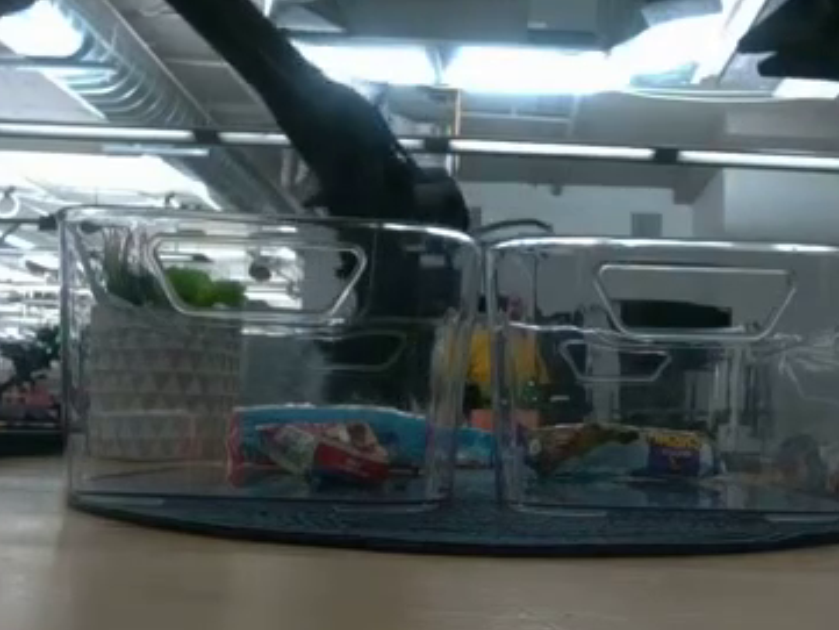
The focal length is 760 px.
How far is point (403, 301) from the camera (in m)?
0.644
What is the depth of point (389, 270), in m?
0.648
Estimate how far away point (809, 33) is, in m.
0.526
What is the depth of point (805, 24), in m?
0.531
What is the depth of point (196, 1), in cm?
56.6
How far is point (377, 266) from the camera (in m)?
0.652
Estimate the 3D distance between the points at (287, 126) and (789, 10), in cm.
40.8
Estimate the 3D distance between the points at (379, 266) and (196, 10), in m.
0.236
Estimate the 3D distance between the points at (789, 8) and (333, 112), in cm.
36.0
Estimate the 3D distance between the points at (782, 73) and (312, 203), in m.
0.400
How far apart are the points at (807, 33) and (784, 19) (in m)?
0.027
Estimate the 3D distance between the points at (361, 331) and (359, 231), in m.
0.110
